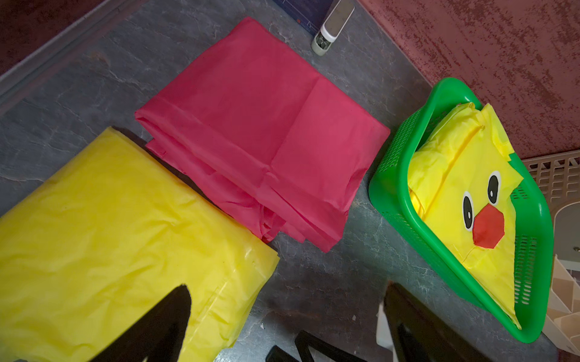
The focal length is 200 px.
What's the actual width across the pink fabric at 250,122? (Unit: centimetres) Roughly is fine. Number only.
26
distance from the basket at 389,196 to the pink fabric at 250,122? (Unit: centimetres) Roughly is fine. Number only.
22
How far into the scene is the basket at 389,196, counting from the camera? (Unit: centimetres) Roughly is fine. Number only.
29
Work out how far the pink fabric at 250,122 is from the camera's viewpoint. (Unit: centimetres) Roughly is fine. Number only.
24
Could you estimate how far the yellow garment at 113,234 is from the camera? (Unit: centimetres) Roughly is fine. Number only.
20
